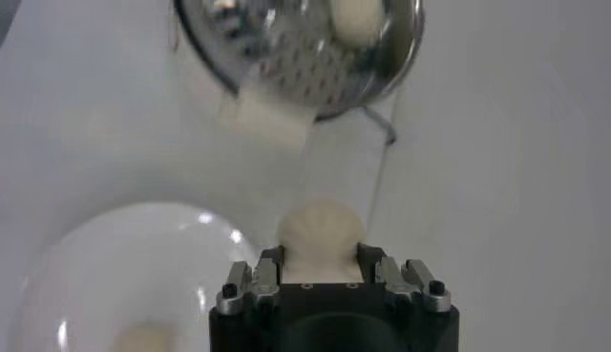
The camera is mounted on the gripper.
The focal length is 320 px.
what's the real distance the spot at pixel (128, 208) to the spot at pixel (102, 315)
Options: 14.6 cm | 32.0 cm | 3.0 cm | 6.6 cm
14.6 cm
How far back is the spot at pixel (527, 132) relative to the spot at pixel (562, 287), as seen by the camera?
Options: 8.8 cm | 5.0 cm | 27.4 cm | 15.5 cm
8.8 cm
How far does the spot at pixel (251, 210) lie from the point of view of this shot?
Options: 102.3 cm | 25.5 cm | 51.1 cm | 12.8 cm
51.1 cm
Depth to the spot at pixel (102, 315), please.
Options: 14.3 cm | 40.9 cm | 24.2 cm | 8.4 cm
40.9 cm
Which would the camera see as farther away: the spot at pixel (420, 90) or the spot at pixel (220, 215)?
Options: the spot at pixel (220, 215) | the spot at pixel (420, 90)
the spot at pixel (420, 90)
